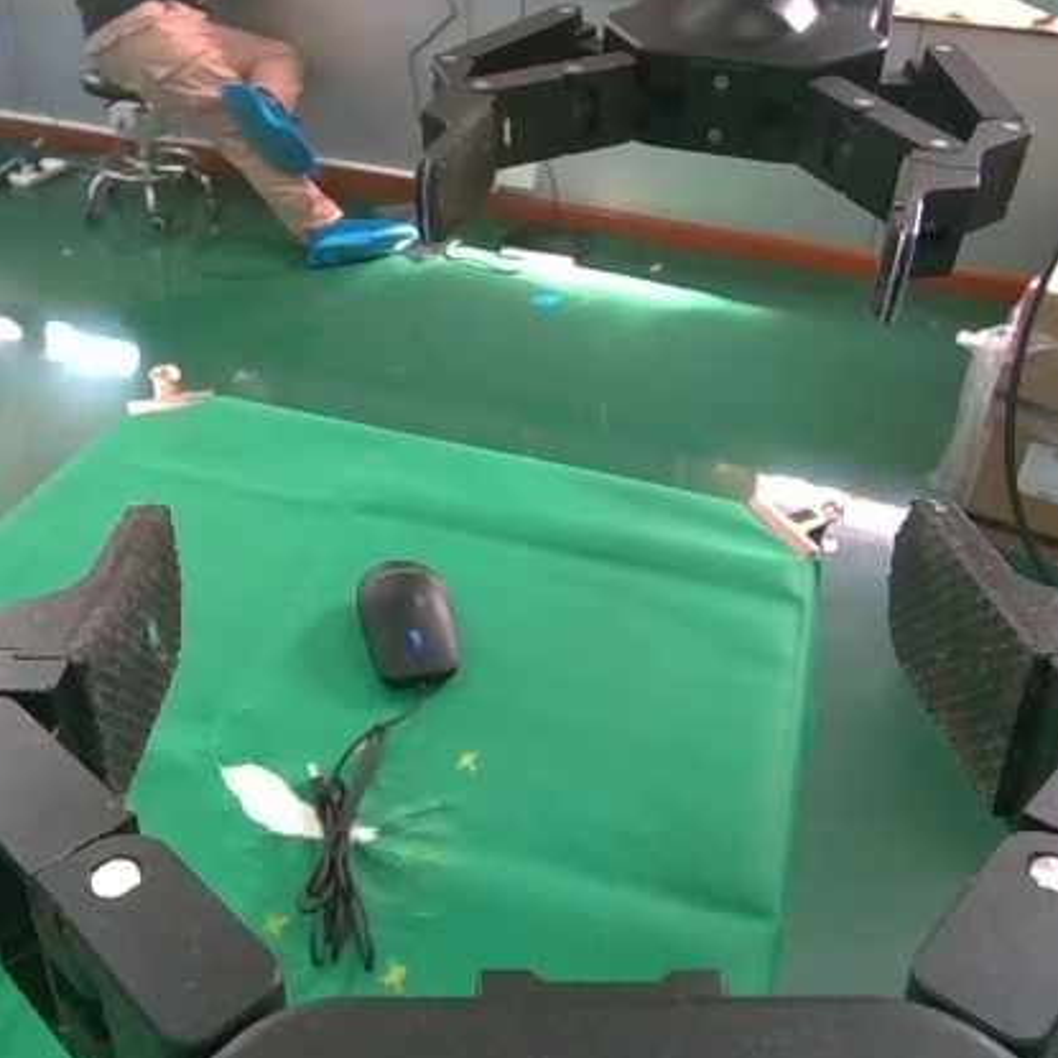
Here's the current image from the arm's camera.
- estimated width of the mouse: 6.3 centimeters.
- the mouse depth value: 74.2 centimeters.
